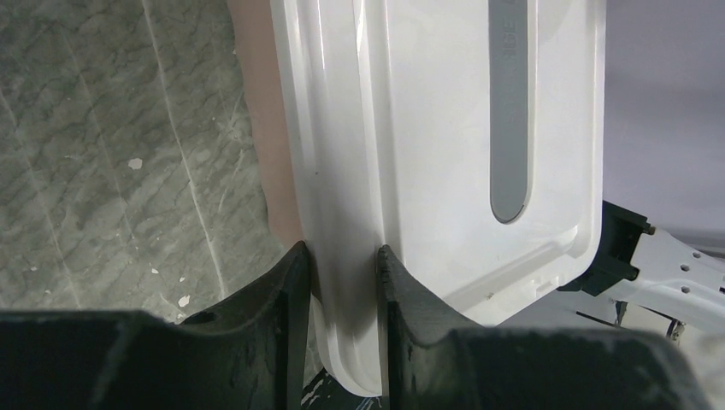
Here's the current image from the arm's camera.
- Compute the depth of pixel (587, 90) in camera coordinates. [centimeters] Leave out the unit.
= 22.6
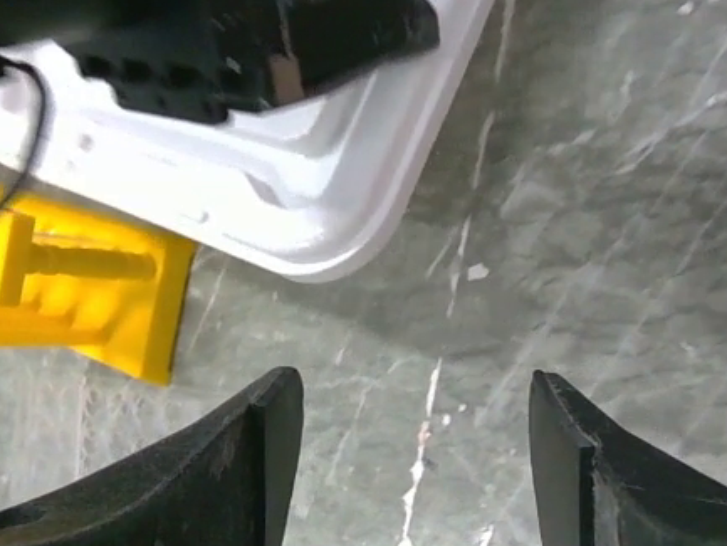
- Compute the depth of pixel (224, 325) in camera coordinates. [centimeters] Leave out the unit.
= 36.5
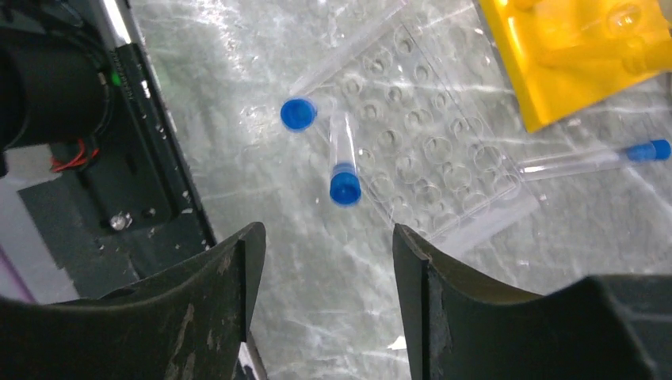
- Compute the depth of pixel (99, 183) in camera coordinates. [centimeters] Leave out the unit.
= 23.7
